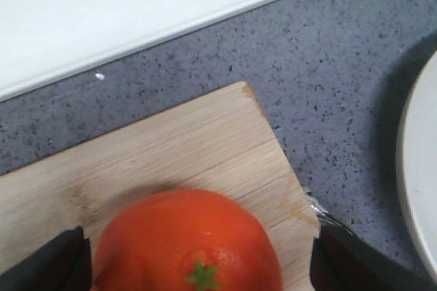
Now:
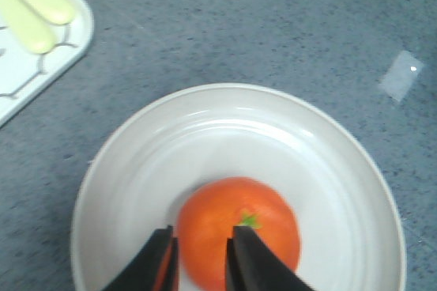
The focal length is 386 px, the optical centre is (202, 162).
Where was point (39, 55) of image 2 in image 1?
out of view
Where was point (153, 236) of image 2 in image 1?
on the gripper
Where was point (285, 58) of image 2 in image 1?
out of view
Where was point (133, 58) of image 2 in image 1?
out of view
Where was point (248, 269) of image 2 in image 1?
on the gripper
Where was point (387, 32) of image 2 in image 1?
out of view
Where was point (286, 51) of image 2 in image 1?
out of view
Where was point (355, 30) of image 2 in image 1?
out of view
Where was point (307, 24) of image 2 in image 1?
out of view
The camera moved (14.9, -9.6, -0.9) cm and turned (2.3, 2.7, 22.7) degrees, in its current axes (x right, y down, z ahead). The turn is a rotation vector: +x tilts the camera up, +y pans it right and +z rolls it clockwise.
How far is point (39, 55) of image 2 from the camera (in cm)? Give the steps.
In image 1: out of view, so can't triangulate
Depth by eye ≈ 27.0 cm
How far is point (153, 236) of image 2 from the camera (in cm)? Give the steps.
In image 1: it moves with the camera, so can't triangulate
Depth by eye ≈ 11.0 cm
